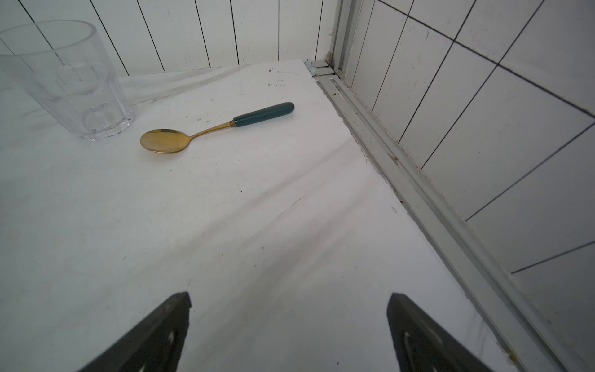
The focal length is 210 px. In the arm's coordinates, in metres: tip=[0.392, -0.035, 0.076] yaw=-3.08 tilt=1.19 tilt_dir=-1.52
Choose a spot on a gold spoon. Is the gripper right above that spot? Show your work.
Gold spoon: pixel (164, 141)
Where the gripper would land: (289, 330)
Gap right in the picture: about -0.142 m
Gap up in the picture: about 0.162 m
Picture right, in the arm's axes = (cos(yaw), sin(yaw)) = (cos(-3.08), sin(-3.08)) = (-0.998, -0.062)
Picture up, in the arm's axes = (-sin(yaw), cos(yaw)) = (0.062, -0.998)
Move = gap right * picture right + gap up * picture up = -0.142 * (-0.998, -0.062) + 0.162 * (0.062, -0.998) = (0.152, -0.153) m
Target = tip + move = (0.392, -0.035) + (0.152, -0.153) = (0.544, -0.188) m
Length of the move = sqrt(0.152^2 + (-0.153)^2) = 0.216 m
Lined up (within 0.02 m)? 0.216 >= 0.02, so no
